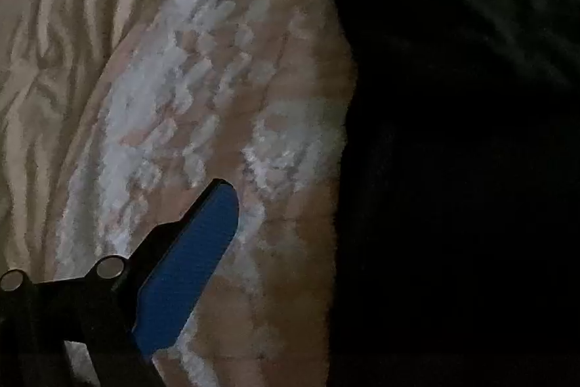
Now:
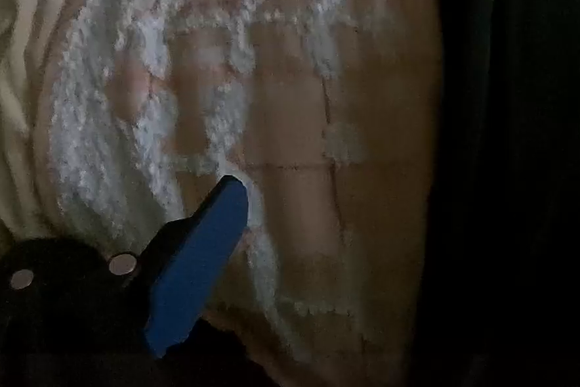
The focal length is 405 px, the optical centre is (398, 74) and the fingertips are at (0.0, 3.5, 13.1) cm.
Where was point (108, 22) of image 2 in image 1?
[87, 228]
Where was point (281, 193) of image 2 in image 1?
[227, 374]
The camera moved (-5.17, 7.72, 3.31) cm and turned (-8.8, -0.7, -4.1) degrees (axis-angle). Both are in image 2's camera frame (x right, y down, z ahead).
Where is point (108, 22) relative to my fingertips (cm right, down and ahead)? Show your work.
In image 1: (87, 228)
Lens distortion: too large to triangulate
Estimated depth: about 16.0 cm
Right of the camera: about -14.2 cm
Down from the camera: about -2.5 cm
Offset = (right, down, depth) - fingertips = (-14.2, -2.5, 16.0) - (0.0, 3.5, 13.1) = (-14.2, -6.0, 2.9) cm
Between the fingers? no
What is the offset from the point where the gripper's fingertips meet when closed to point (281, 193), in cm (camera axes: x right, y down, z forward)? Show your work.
In image 1: (227, 374)
Lens distortion: too large to triangulate
Estimated depth: about 13.8 cm
Right of the camera: about -4.3 cm
Down from the camera: about 4.3 cm
Offset = (right, down, depth) - fingertips = (-4.3, 4.3, 13.8) - (0.0, 3.5, 13.1) = (-4.3, 0.8, 0.7) cm
Between the fingers? maybe
